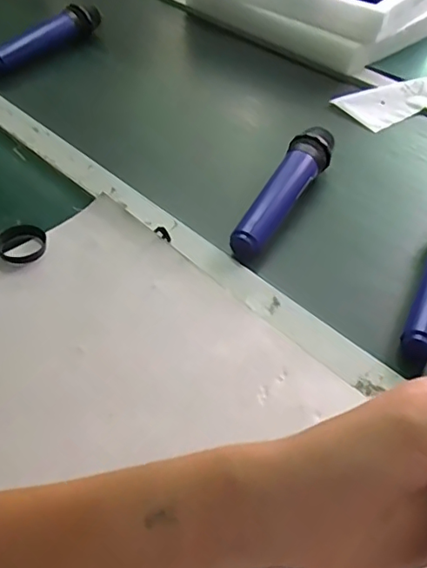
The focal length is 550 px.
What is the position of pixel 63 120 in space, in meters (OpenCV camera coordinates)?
(-0.249, -0.273, 0.910)

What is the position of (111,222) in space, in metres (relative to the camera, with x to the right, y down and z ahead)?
(-0.099, -0.060, 0.536)

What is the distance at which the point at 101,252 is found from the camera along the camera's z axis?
0.509 meters

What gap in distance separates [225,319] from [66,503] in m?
0.233

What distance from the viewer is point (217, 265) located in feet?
1.676

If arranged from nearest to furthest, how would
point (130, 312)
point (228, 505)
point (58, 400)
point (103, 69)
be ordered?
point (228, 505) < point (58, 400) < point (130, 312) < point (103, 69)

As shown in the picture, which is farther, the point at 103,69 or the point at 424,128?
the point at 103,69

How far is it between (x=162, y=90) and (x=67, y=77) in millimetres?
235

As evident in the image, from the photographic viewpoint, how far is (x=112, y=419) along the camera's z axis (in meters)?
0.407

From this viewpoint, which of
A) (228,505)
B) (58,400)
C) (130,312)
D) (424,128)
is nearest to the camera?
(228,505)

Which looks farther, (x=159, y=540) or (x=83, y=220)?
(x=83, y=220)

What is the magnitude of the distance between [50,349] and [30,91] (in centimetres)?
52.5

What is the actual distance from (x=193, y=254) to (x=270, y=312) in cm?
9.7

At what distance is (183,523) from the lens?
8.96 inches

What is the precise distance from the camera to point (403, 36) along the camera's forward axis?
0.845m

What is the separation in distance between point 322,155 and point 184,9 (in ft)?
1.705

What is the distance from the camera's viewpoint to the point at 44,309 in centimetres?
47.4

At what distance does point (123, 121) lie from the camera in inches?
40.17

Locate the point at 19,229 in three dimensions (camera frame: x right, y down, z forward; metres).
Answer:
(-0.186, -0.053, 0.533)

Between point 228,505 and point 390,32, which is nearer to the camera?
point 228,505

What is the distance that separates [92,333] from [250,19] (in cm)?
64.8

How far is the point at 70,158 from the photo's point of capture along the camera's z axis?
0.621 m

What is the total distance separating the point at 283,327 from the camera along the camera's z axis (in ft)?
1.515
